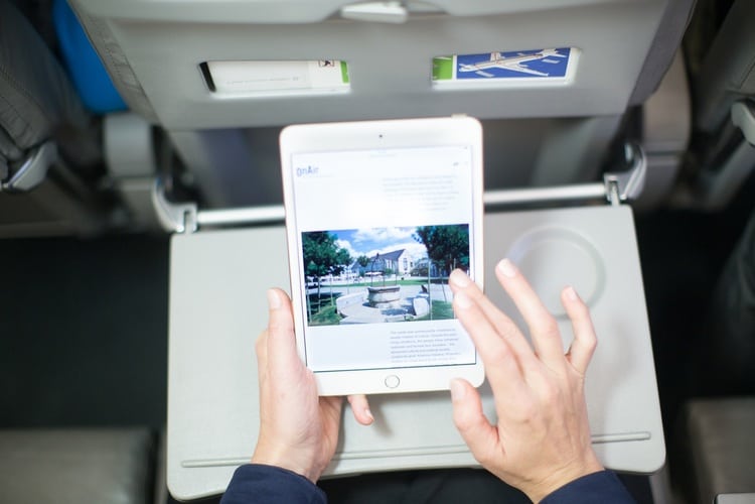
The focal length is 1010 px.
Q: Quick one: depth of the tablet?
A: The depth of the tablet is 73.0 centimetres.
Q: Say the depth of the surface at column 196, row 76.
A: From where the picture was taken, the surface at column 196, row 76 is about 73.1 centimetres away.
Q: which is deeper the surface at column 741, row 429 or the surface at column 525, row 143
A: Comparing the surface at column 741, row 429 with the surface at column 525, row 143, the object at greater depth is the surface at column 525, row 143.
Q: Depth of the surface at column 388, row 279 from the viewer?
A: The surface at column 388, row 279 lies at roughly 73.5 centimetres from the camera.
